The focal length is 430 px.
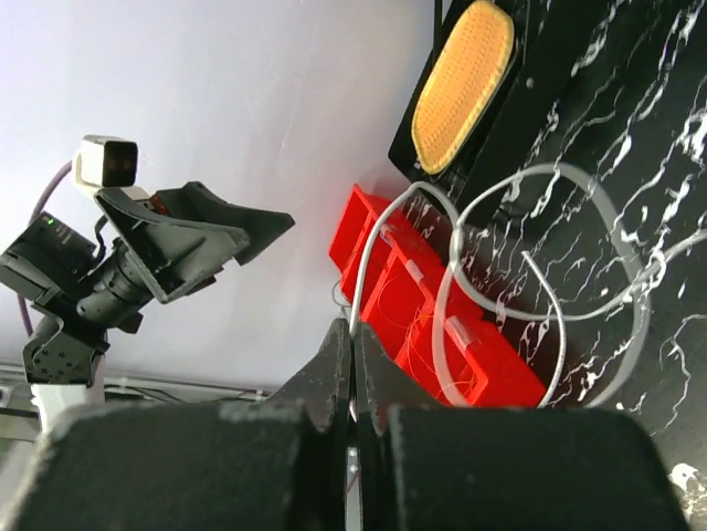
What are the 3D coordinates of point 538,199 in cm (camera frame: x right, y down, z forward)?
(18.6, -7.2, 44.3)

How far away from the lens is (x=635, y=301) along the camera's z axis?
326mm

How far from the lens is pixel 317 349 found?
0.93 meters

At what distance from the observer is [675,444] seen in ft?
0.92

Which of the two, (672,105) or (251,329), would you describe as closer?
(672,105)

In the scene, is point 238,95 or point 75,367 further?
point 238,95

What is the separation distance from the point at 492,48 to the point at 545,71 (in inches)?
4.62

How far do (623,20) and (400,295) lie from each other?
1.209ft

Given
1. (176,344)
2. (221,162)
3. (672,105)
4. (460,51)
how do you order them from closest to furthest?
(672,105) < (460,51) < (221,162) < (176,344)

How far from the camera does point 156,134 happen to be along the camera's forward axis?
65.5 centimetres

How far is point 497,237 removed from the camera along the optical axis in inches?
19.29

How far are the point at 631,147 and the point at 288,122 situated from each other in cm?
49.0

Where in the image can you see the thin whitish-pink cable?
(549, 169)

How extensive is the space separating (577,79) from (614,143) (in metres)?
0.10

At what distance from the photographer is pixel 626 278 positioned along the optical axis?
0.34 meters

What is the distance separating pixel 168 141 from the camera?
66.3cm

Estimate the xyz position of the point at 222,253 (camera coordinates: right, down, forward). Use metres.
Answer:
(-0.104, -0.013, 0.333)

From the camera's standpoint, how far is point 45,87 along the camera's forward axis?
1.955ft
